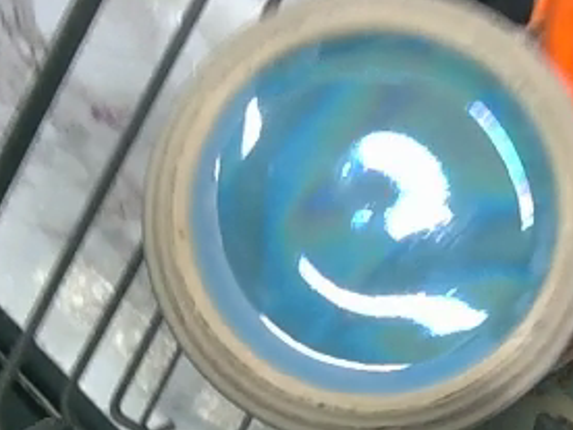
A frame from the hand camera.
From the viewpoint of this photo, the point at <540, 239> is 13.8 cm away.
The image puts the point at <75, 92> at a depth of 30.5 cm.
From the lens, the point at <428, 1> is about 14.9 cm away.
